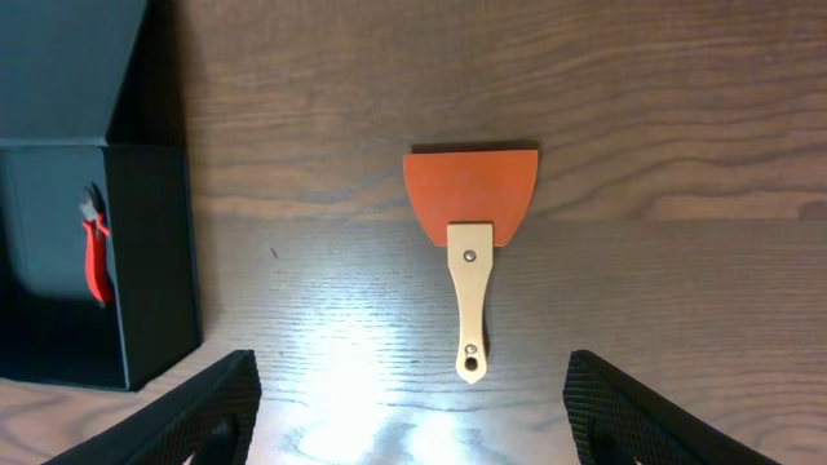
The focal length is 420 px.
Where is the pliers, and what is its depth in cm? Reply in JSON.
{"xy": [93, 211], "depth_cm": 36.8}
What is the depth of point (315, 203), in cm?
34.5
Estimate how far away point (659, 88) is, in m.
0.29
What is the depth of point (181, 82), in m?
0.35
